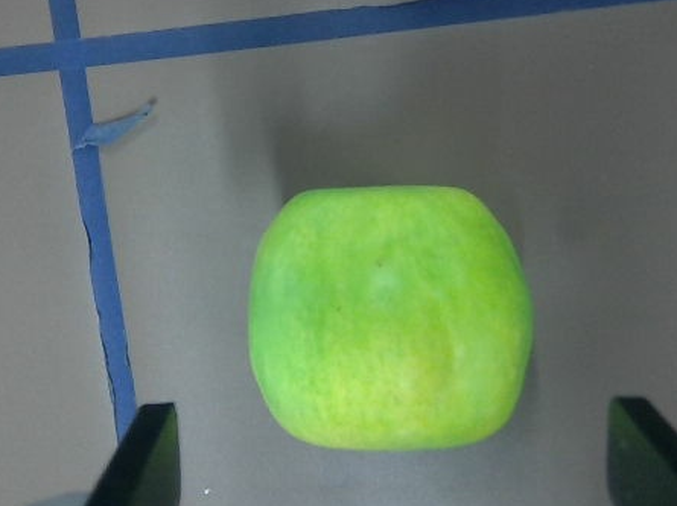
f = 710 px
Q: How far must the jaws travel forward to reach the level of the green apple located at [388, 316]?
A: 1.6cm
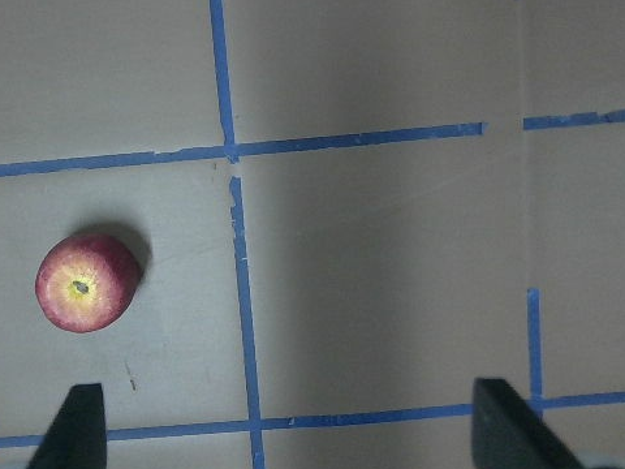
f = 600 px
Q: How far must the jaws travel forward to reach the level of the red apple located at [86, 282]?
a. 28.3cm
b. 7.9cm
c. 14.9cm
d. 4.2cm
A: a
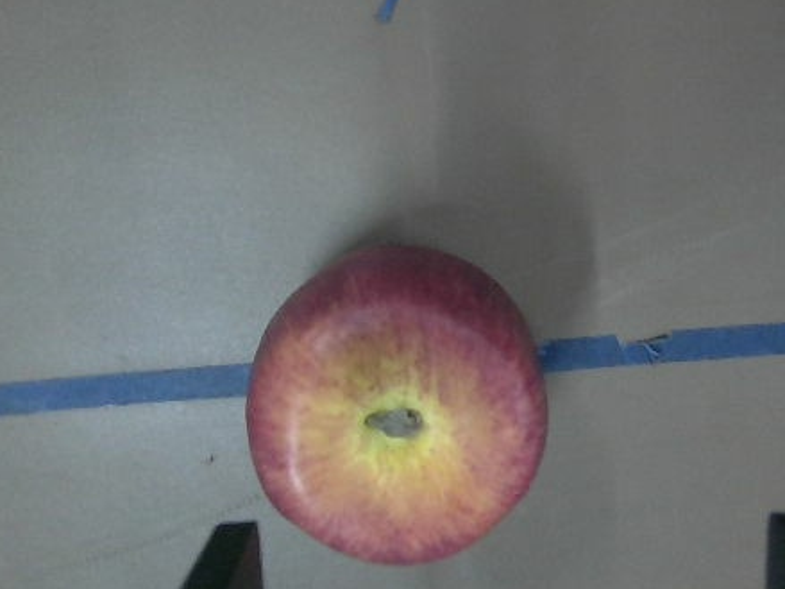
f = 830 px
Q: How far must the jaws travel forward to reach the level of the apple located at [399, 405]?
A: 2.5cm
